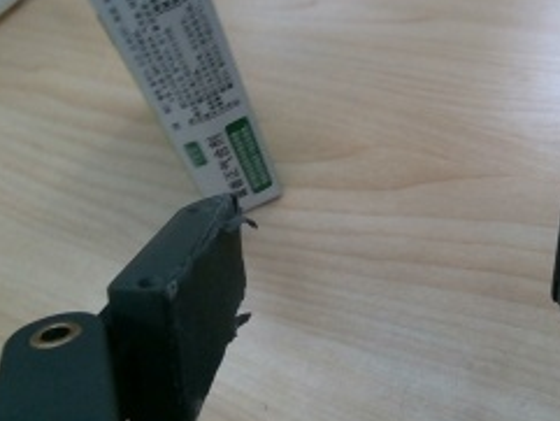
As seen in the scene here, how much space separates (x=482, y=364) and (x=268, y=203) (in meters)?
0.098

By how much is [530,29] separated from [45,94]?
246 millimetres

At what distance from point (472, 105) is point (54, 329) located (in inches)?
7.46

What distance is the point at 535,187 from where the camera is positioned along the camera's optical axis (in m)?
0.179

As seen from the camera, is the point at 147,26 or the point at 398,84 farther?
the point at 398,84

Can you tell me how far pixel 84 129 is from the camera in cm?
24.9

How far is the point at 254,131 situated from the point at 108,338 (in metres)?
0.109

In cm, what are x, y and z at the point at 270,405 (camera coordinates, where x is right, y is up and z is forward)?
(-0.2, -5.8, 15.3)

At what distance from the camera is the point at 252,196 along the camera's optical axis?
7.62 inches

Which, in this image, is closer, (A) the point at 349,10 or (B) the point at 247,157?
(B) the point at 247,157

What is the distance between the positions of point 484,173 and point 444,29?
9.9 cm

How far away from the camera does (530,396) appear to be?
137 mm

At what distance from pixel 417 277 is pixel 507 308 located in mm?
31

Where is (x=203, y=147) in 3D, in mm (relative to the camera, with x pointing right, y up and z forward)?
(-24, 20, 169)

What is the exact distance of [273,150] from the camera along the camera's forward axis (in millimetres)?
217

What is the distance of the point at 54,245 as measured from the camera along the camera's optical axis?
20.9 cm

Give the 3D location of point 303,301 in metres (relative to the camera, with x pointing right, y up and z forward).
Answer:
(0.008, -0.030, 0.171)

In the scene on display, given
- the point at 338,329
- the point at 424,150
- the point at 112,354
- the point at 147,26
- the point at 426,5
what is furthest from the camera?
the point at 426,5

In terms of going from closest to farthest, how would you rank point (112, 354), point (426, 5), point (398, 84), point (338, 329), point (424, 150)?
point (112, 354)
point (338, 329)
point (424, 150)
point (398, 84)
point (426, 5)

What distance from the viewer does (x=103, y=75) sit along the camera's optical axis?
27.4 centimetres

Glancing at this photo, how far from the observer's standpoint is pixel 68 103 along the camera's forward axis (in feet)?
0.865

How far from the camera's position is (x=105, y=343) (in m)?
0.069

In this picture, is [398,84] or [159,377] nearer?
[159,377]
